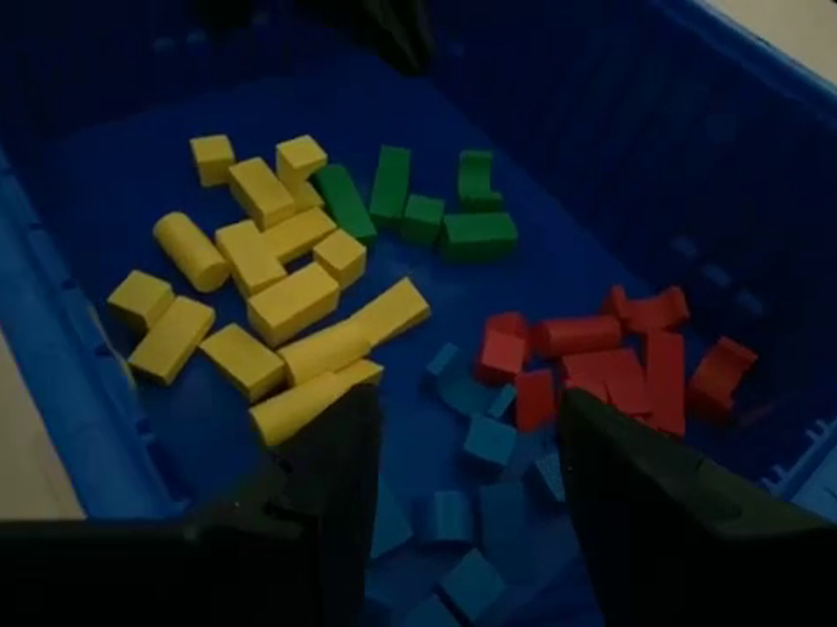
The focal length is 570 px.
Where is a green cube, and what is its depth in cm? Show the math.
Pixel: (424, 215)
Edge pixels: (417, 244), (426, 198)
Apparent span = sqrt((426 - 417)^2 + (244 - 198)^2) = 47 px
Actual span: about 4.0 cm
Depth = focal length * actual span / apparent span = 570 * 4.0 / 47 = 48.5 cm
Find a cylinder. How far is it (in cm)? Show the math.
Pixel: (187, 244)
Edge pixels: (164, 216), (220, 287)
Apparent span = sqrt((220 - 164)^2 + (287 - 216)^2) = 90 px
Actual span: about 7.0 cm
Depth = focal length * actual span / apparent span = 570 * 7.0 / 90 = 44.3 cm
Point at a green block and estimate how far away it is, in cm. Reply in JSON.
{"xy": [393, 175], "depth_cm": 49.9}
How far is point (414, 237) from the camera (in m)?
0.483
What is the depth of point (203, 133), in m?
0.510
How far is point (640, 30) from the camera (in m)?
0.398
